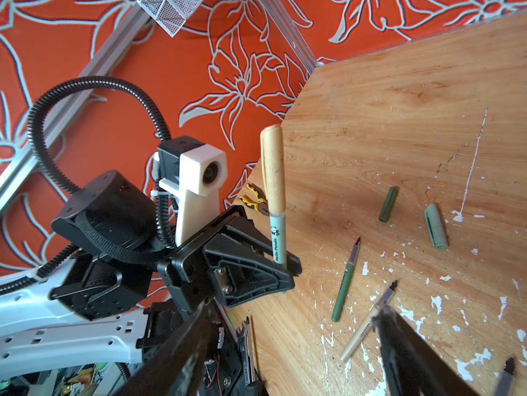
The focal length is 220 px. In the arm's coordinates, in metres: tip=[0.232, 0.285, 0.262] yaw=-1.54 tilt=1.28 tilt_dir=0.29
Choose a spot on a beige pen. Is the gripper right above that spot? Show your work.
Beige pen: pixel (359, 334)
Spot straight below the gripper: (437, 364)
Gap right in the picture ≈ -0.080 m
Gap up in the picture ≈ 0.033 m
Picture right, in the arm's axes = (cos(yaw), sin(yaw)) = (cos(-1.54), sin(-1.54)) = (0.031, -1.000)
Picture up, in the arm's axes = (-sin(yaw), cos(yaw)) = (1.000, 0.031)
Move = gap right × picture right + gap up × picture up = -0.080 × (0.031, -1.000) + 0.033 × (1.000, 0.031) = (0.031, 0.081) m
Target = tip + move = (0.232, 0.285) + (0.031, 0.081) = (0.263, 0.366) m
Length of the move = √(0.031² + 0.081²) = 0.087 m
Lined up (within 0.02 m)? 0.087 ≥ 0.02, so no
